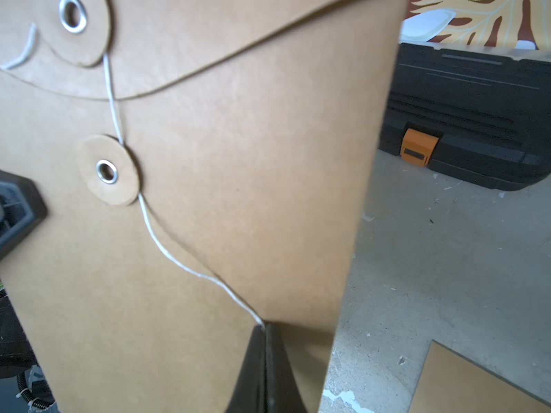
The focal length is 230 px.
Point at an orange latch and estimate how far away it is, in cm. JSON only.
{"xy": [419, 144], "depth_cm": 30.0}
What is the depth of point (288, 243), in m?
0.078
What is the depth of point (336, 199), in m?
0.069
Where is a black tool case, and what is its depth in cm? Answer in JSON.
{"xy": [504, 110], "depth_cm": 26.6}
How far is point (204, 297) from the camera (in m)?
0.096
